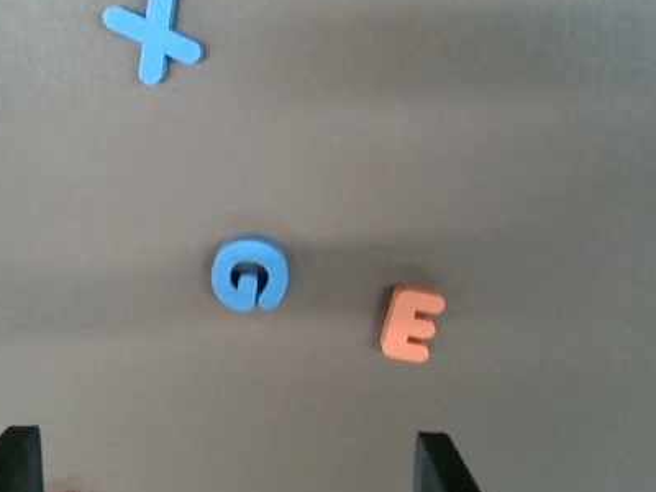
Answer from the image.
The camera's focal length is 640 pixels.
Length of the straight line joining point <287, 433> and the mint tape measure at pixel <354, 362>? Not in frame.
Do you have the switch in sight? Nope.
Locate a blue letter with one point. <251, 276>
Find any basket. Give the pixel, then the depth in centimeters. Not in this picture.
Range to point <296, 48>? 24.0 centimetres.
